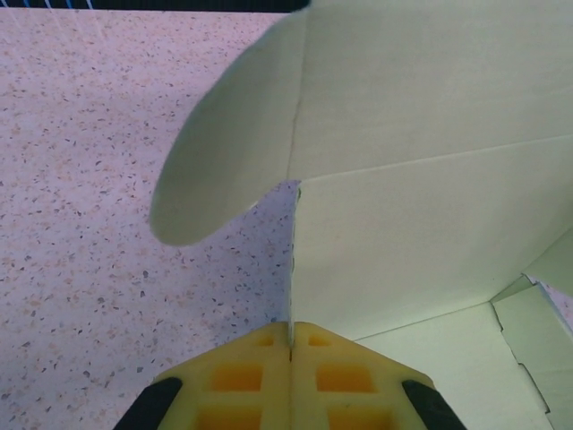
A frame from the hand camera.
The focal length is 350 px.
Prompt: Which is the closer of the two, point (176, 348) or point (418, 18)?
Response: point (418, 18)

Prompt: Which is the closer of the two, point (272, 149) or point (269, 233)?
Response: point (272, 149)

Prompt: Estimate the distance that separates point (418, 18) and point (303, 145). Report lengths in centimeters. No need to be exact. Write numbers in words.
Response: three centimetres

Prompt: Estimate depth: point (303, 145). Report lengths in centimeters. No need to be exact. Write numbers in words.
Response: eight centimetres

